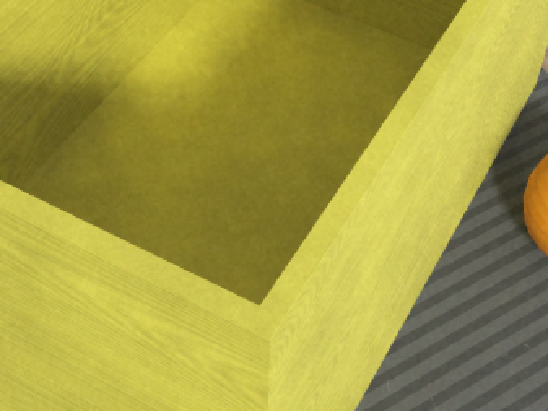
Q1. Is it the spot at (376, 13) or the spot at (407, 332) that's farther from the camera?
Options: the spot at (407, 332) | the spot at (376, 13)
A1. the spot at (376, 13)

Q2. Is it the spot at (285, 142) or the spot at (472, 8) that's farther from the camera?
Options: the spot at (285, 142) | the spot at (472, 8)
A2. the spot at (285, 142)

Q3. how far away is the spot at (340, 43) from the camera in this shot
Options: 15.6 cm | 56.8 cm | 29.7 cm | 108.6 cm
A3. 56.8 cm

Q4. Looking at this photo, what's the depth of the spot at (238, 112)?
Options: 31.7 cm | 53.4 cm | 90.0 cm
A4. 53.4 cm

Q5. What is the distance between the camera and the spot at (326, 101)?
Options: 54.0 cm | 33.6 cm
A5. 54.0 cm

